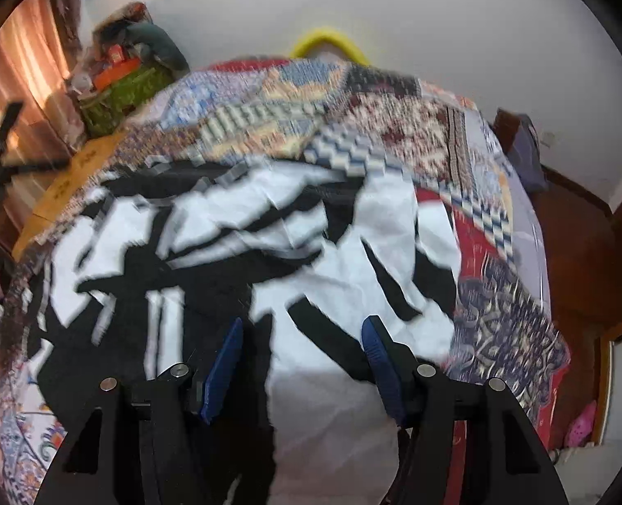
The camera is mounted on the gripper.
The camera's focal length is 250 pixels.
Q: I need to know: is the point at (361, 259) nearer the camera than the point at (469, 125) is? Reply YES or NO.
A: YES.
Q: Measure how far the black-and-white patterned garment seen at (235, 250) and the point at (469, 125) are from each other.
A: About 43.9 centimetres.
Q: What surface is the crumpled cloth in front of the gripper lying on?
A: It is lying on a bed covered with a multicolored patchwork-patterned spread.
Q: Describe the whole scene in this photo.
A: A crumpled black-and-white patterned cloth lies on a bed with a colorful patchwork cover. Two black gripper fingers with blue pads reach in from the bottom. Behind the bed are a pale wall, a curtain at the left and a yellow curved object.
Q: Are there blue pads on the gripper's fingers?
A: Yes, there are.
